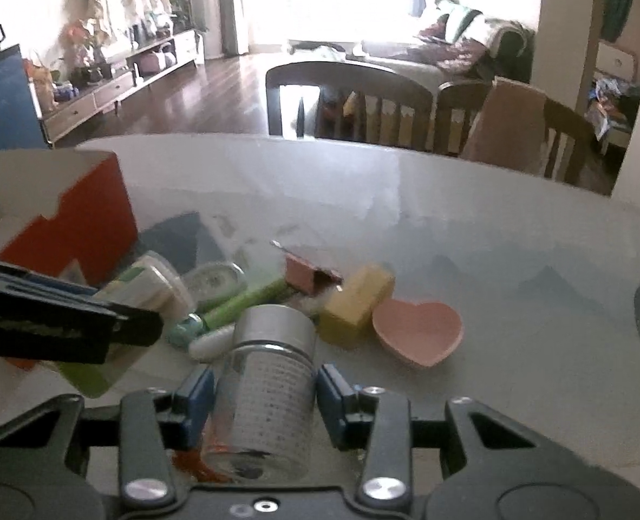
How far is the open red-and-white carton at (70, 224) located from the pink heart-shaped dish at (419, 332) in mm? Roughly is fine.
I get 319 mm.
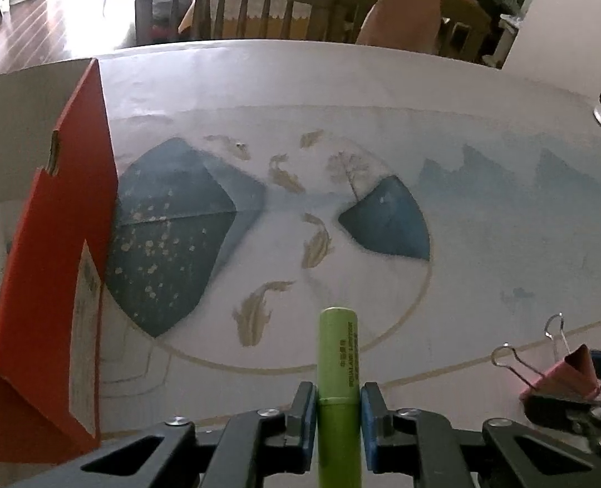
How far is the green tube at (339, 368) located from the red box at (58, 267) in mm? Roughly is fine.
I get 129 mm.
